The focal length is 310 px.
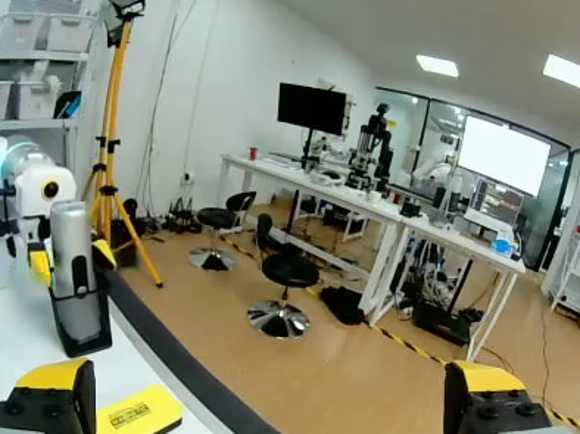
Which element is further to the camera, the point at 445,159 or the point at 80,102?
the point at 445,159

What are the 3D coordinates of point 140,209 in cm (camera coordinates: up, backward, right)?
(7.8, -259.3, -135.3)

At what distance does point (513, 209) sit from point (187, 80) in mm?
2838

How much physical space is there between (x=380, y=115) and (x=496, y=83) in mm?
2090

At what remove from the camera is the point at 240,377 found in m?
1.282

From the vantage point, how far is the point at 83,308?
297mm

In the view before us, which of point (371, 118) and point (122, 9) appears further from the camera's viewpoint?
point (371, 118)

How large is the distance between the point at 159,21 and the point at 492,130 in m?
2.712

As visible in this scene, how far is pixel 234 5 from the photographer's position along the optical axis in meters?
2.659

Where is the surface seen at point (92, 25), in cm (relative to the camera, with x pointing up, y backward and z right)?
(120.4, -134.8, -118.1)

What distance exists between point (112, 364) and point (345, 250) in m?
2.944

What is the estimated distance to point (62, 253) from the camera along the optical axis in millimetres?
270

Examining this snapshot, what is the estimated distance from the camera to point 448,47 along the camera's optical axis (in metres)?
3.196

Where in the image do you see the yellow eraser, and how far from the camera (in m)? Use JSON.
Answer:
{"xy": [136, 420], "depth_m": 0.231}

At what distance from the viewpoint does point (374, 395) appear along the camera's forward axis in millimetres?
1310

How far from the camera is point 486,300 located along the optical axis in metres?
2.758

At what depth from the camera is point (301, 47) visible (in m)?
3.650
